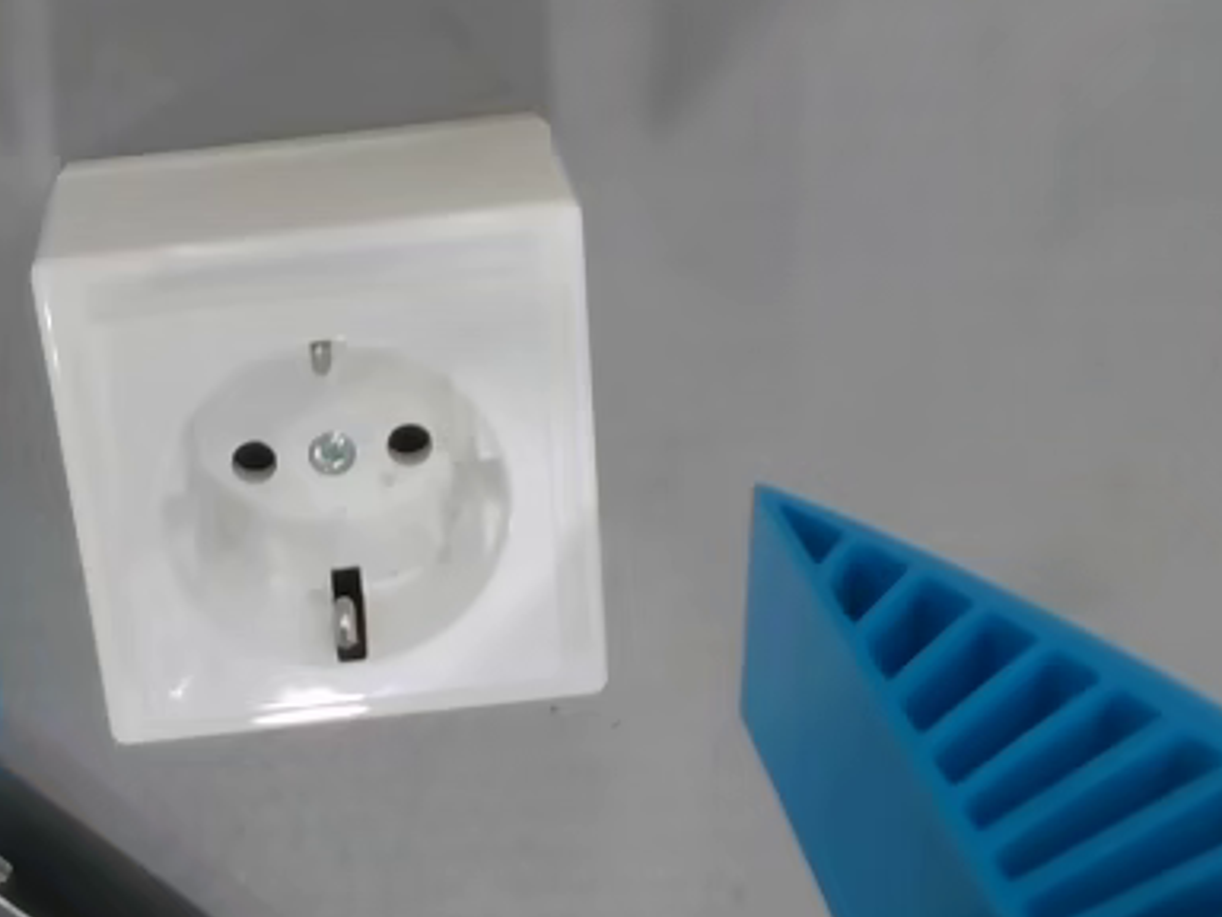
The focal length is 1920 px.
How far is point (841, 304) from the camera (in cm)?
26.3
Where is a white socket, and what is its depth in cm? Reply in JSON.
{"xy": [316, 345], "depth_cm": 21.5}
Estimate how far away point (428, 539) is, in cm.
23.5
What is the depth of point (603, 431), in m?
0.27
